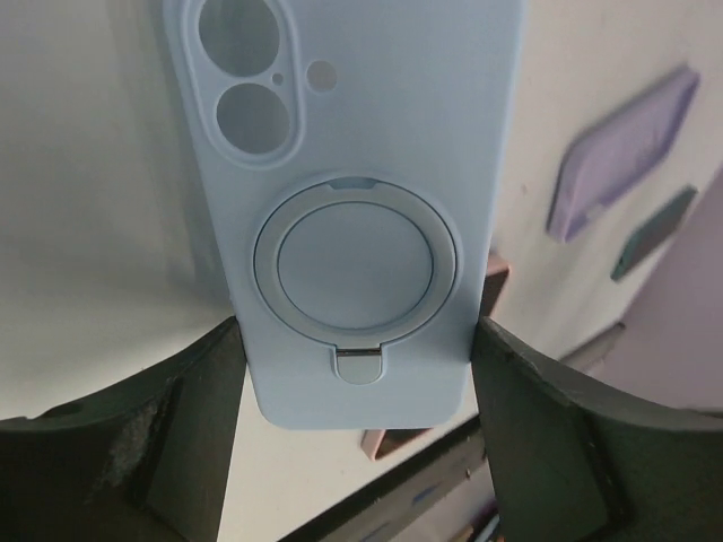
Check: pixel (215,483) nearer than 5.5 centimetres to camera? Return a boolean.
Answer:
false
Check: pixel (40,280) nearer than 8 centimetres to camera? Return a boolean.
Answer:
false
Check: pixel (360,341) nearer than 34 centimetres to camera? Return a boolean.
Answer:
true
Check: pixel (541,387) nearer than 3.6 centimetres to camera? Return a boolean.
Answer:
false
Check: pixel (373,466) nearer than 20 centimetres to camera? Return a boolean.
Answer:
false
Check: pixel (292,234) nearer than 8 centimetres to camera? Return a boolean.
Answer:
false
